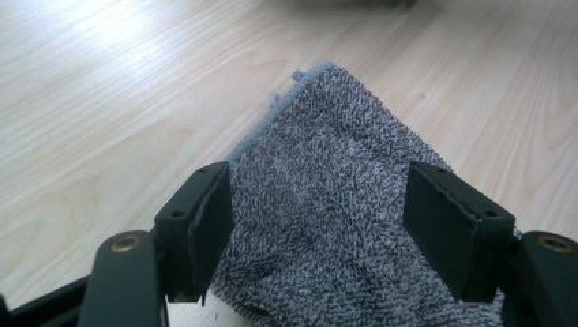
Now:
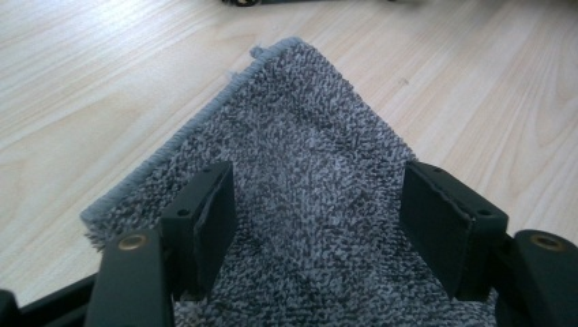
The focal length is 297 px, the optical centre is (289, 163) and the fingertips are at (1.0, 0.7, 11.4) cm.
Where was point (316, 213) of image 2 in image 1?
[364, 210]
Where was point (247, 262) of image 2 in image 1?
[302, 257]
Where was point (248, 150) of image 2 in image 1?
[297, 160]
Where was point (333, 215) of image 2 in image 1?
[379, 212]
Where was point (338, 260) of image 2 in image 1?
[388, 249]
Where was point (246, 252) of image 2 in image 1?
[300, 249]
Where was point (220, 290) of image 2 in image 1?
[284, 281]
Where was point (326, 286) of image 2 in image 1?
[381, 270]
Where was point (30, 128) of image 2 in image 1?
[99, 149]
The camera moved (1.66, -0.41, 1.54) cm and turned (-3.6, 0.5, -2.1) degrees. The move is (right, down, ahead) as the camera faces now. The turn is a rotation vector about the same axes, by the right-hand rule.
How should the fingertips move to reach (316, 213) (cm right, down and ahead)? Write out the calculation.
In image 1: (364, 210)
Lens distortion: small
Corrected for the turn = (364, 210) rotated by (3.6, -0.5, 2.1) degrees = (359, 194)
Shift in x = 359 − 316 = 43 px
Pixels from centre = 359 − 289 = 70 px
Depth = (focal length × move right − pixels from centre × move ahead) ÷ shift = (297 × 1.66 − 70 × 1.54) ÷ 43 = (493.02 − 107.8) ÷ 43 = 385.22 ÷ 43 = 9.0 cm
Right of the camera = (x − centre x) × depth ÷ focal length = (316 − 289) × 9.0 ÷ 297 = 0.8 cm
Down from the camera = (y − centre y) × depth ÷ focal length = (213 − 163) × 9.0 ÷ 297 = 1.5 cm
From the fingertips = (right, down, depth) − fingertips = (0.8, 1.5, 9.0) − (1.0, 0.7, 11.4) = (-0.2, 0.8, -2.4) cm
Between the fingers? maybe
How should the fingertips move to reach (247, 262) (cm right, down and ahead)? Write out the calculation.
In image 1: (302, 257)
Lens distortion: small
Corrected for the turn = (302, 257) rotated by (3.6, -0.5, 2.1) degrees = (296, 237)
Shift in x = 296 − 247 = 49 px
Pixels from centre = 296 − 289 = 7 px
Depth = (focal length × move right − pixels from centre × move ahead) ÷ shift = (297 × 1.66 − 7 × 1.54) ÷ 49 = (493.02 − 10.78) ÷ 49 = 482.24 ÷ 49 = 9.8 cm
Right of the camera = (x − centre x) × depth ÷ focal length = (247 − 289) × 9.8 ÷ 297 = -1.4 cm
Down from the camera = (y − centre y) × depth ÷ focal length = (262 − 163) × 9.8 ÷ 297 = 3.3 cm
From the fingertips = (right, down, depth) − fingertips = (-1.4, 3.3, 9.8) − (1.0, 0.7, 11.4) = (-2.4, 2.6, -1.6) cm
Between the fingers? no
